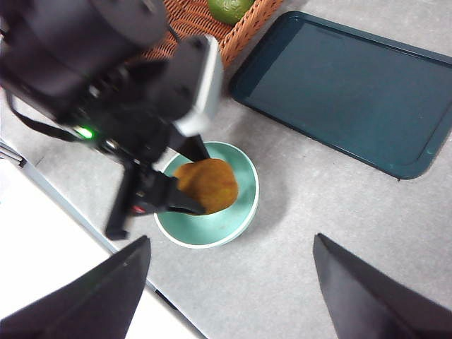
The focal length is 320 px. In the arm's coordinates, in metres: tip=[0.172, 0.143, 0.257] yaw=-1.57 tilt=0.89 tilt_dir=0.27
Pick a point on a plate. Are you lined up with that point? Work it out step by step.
Plate: pixel (339, 92)
Going straight down, the gripper lands at: (302, 299)
Offset right in the picture ≈ 0.069 m
Offset up in the picture ≈ 0.238 m
Picture right, in the arm's axes = (cos(yaw), sin(yaw)) = (cos(-1.57), sin(-1.57)) = (0.001, -1.000)
Picture up, in the arm's axes = (-sin(yaw), cos(yaw)) = (1.000, 0.001)
Move = offset right · picture right + offset up · picture up = 0.069 · (0.001, -1.000) + 0.238 · (1.000, 0.001) = (0.238, -0.069) m
New position = tip + move = (0.172, 0.143) + (0.238, -0.069) = (0.410, 0.074) m
Distance to move = √(0.238² + (-0.069)²) = 0.248 m
Lined up (within 0.02 m)? 0.248 ≥ 0.02, so no
